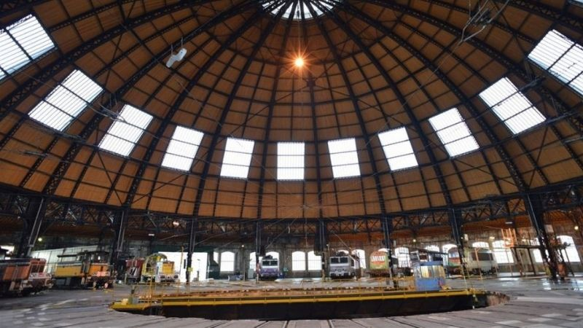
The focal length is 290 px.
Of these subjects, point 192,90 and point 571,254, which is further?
point 571,254

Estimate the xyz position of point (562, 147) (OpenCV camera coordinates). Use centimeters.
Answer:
(2642, -160, 2855)

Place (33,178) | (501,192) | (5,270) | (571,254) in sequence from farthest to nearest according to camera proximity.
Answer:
(571,254) → (501,192) → (33,178) → (5,270)

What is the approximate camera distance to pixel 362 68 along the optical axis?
32.2 m

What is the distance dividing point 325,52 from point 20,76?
88.0 ft

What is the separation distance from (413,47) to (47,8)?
30101 millimetres

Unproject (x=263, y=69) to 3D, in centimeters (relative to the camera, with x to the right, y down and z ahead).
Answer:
(-313, -1054, 3266)

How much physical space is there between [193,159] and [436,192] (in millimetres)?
30905

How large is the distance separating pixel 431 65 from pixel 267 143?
20437 mm

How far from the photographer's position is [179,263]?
48.7 meters

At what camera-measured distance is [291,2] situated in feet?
88.6

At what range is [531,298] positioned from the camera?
1359 cm

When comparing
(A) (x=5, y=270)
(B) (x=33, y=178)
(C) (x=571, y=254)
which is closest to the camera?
(A) (x=5, y=270)

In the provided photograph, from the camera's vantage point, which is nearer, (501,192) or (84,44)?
(84,44)

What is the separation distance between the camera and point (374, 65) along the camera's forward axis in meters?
31.5

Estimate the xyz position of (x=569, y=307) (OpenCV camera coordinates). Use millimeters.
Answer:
(9936, 5118, 10453)

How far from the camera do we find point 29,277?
903 inches

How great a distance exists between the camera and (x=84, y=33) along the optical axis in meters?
23.0

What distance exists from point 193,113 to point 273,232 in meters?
22.1

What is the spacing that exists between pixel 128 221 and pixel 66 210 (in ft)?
24.6

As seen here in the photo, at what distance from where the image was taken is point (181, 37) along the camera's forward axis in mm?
27125

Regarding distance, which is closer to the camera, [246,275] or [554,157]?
[554,157]

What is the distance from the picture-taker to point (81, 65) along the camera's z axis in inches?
978
